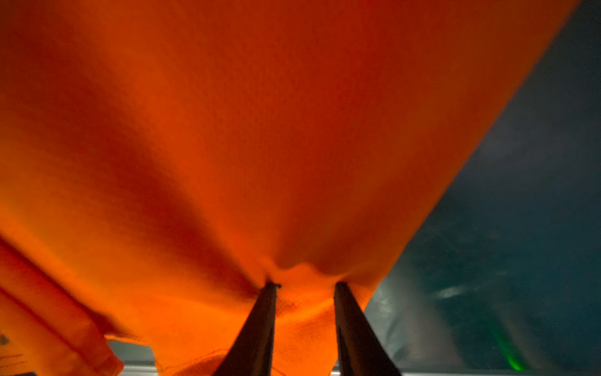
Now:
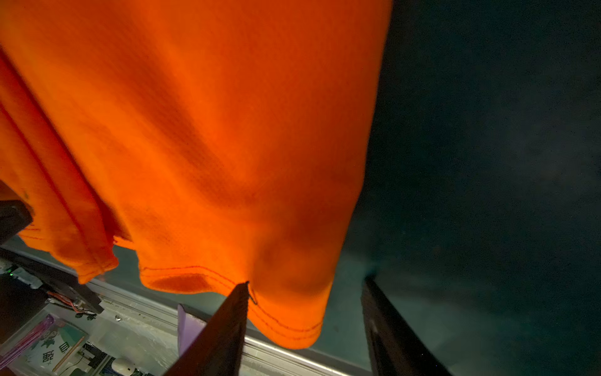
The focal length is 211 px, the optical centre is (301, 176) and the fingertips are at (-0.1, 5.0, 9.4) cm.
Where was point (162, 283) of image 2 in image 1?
[182, 373]
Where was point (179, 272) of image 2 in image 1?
[201, 359]
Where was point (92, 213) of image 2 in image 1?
[88, 329]
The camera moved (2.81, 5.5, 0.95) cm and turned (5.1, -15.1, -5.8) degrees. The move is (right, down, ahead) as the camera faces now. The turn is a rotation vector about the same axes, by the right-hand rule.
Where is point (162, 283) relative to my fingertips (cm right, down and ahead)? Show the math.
In image 1: (182, 373)
Lens distortion: small, but non-square pixels can throw off triangulation
Depth ≈ 11.1 cm
Right of the camera ≈ -7.3 cm
Down from the camera ≈ 5.3 cm
From the fingertips = (right, down, depth) − fingertips = (-7.3, 5.3, 11.1) − (-0.1, 5.0, 9.4) = (-7.2, 0.3, 1.7) cm
Between the fingers? no
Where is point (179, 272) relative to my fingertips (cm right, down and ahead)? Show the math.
In image 1: (201, 359)
Lens distortion: small
Corrected for the turn = (201, 359) rotated by (-5.1, 15.1, 5.8) degrees = (240, 366)
Disparity in y = 366 − 272 = 94 px
Pixels from centre = 366 − 176 = 190 px
Depth = (focal length × move down − pixels from centre × move ahead) / disparity = (211 × 5.5 − 190 × 0.95) / 94 = (1160.5 − 180.5) / 94 = 980 / 94 = 10.4 cm
Right of the camera ≈ -6.0 cm
Down from the camera ≈ 4.4 cm
From the fingertips = (right, down, depth) − fingertips = (-6.0, 4.4, 10.4) − (-0.1, 5.0, 9.4) = (-5.9, -0.6, 1.0) cm
Between the fingers? no
